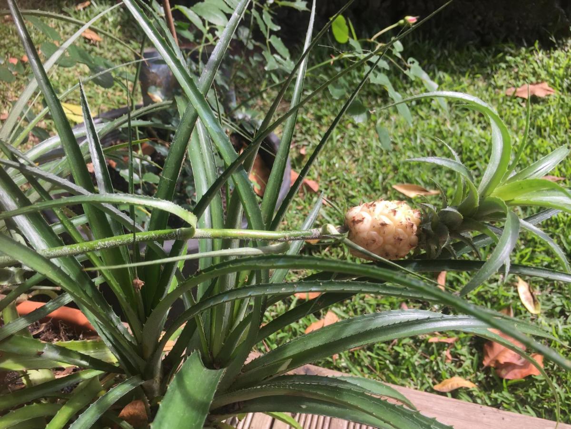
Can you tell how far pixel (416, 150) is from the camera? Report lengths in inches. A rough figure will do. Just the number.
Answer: 64
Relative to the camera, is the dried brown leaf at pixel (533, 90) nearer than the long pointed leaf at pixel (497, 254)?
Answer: no
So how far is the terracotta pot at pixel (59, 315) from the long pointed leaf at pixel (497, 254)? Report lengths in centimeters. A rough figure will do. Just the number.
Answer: 70
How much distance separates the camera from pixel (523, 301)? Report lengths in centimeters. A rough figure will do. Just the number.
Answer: 133
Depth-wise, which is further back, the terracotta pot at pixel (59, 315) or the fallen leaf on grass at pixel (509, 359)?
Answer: fallen leaf on grass
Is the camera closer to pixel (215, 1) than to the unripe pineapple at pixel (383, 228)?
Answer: no
